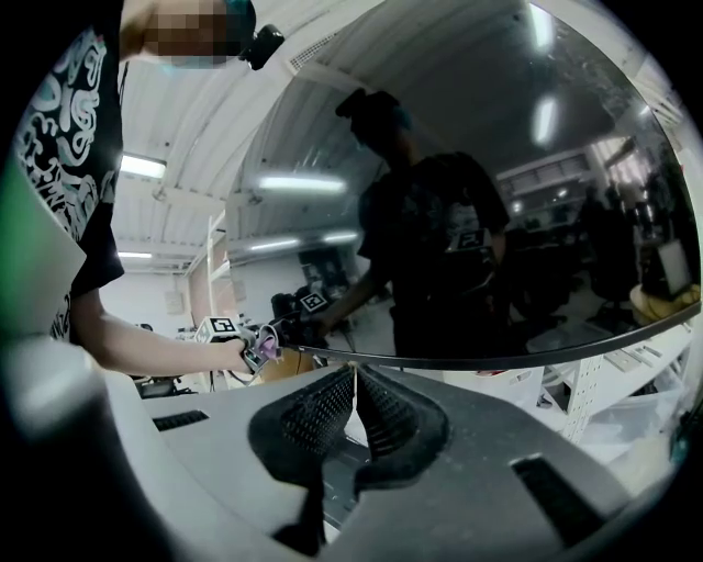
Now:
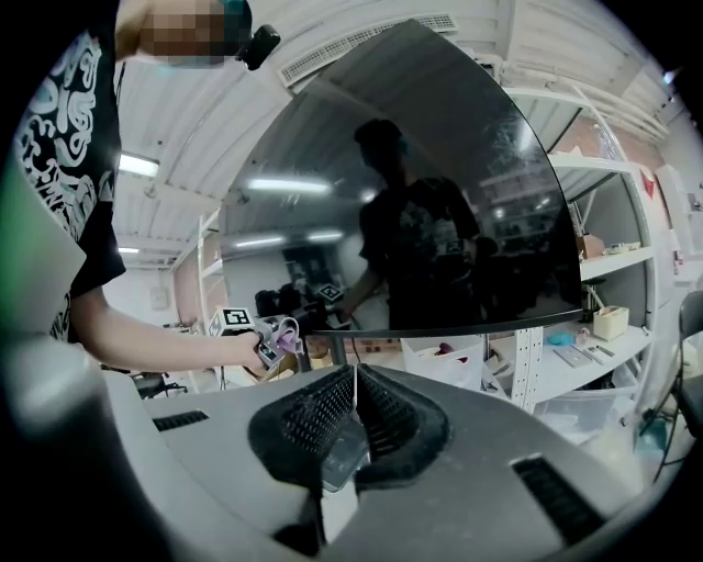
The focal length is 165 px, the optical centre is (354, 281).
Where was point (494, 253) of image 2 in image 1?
moved
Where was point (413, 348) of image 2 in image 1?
hidden
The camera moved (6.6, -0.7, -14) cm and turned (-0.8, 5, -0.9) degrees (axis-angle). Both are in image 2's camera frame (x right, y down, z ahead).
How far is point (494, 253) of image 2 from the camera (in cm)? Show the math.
Match in image 1: it moved, so can't triangulate
Depth by eye ≈ 17.6 cm
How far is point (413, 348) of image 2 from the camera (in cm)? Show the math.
Match in image 1: hidden, so can't triangulate
Depth by eye ≈ 84.3 cm
